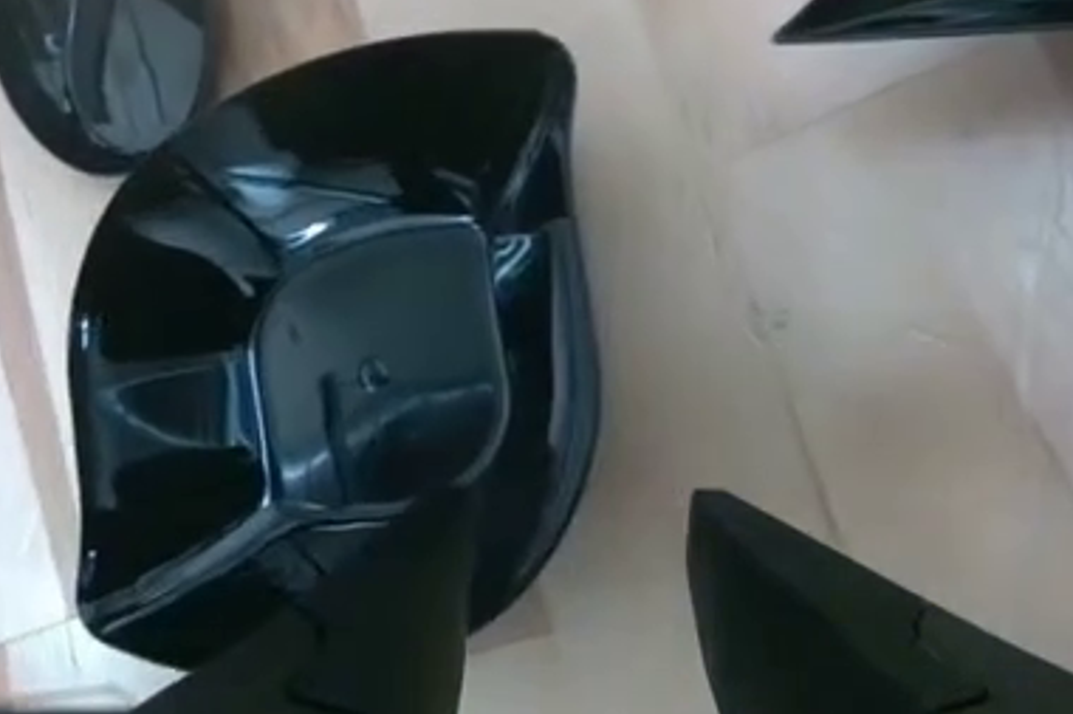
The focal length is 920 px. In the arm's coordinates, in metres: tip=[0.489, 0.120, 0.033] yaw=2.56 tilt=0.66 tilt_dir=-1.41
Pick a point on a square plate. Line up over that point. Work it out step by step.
Square plate: pixel (323, 365)
Where the gripper would land: (649, 517)
Offset right in the image ≈ -0.035 m
Offset up in the image ≈ 0.020 m
Image right, in the arm's axes = (cos(yaw), sin(yaw)) = (cos(2.56), sin(2.56)) = (-0.836, 0.549)
Image up, in the arm's axes = (-sin(yaw), cos(yaw)) = (-0.549, -0.836)
Move = offset right · image right + offset up · image up = -0.035 · (-0.836, 0.549) + 0.020 · (-0.549, -0.836) = (0.018, -0.036) m
Goal = tip + move = (0.489, 0.120) + (0.018, -0.036) = (0.507, 0.084) m
Distance to move = √(0.018² + (-0.036)²) = 0.040 m
Lined up before the move (within 0.02 m)? 0.040 ≥ 0.02, so no
